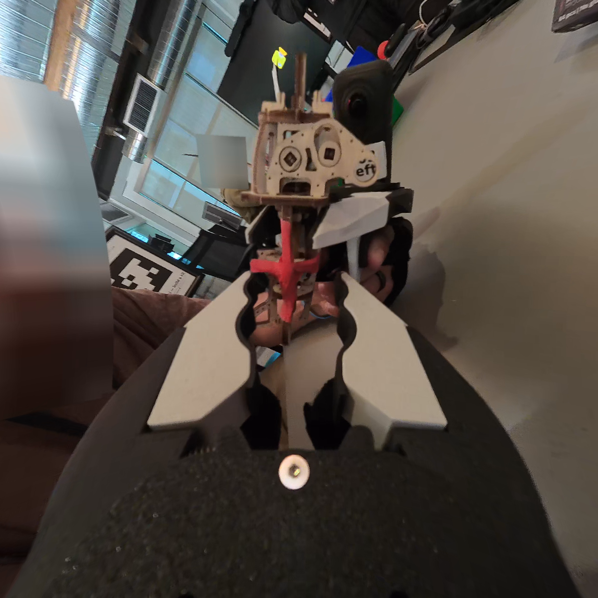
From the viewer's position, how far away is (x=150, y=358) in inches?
3.15

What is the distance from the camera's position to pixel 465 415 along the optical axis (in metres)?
0.064

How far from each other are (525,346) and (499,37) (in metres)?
0.433

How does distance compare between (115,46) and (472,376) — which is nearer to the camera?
(472,376)

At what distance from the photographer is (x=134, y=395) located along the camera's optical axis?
2.70 inches

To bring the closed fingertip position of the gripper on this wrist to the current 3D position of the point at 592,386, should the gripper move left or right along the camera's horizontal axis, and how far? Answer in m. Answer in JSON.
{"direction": "right", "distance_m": 0.132}

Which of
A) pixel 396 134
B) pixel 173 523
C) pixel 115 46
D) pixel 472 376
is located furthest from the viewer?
pixel 115 46

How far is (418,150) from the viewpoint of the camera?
367 mm

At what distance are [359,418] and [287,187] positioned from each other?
3.72 inches

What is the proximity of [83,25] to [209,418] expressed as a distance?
12.918 ft

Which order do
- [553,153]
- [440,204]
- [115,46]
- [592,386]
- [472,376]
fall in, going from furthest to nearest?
[115,46], [440,204], [553,153], [472,376], [592,386]

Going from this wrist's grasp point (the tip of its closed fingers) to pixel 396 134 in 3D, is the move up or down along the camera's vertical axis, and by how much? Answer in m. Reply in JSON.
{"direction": "up", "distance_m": 0.303}

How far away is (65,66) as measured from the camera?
2420 millimetres

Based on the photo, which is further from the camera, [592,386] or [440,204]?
[440,204]

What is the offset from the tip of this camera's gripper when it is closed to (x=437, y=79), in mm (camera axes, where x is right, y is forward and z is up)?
(241, 284, 366)

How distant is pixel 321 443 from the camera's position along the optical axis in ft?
0.802

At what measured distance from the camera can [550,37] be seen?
0.244 metres

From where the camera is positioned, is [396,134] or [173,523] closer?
[173,523]

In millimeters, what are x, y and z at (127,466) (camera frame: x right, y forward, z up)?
(-37, 54, -36)

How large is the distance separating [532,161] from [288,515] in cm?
27.8

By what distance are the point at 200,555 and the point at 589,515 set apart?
0.480ft

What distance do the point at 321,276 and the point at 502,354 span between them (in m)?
0.119

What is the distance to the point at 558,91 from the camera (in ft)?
0.672

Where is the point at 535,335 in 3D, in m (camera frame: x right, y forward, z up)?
(0.131, 0.139, -0.020)

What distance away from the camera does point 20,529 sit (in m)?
0.224

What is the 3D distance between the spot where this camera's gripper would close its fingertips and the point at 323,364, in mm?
187

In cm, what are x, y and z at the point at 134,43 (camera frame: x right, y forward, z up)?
(-222.4, 338.4, 344.7)
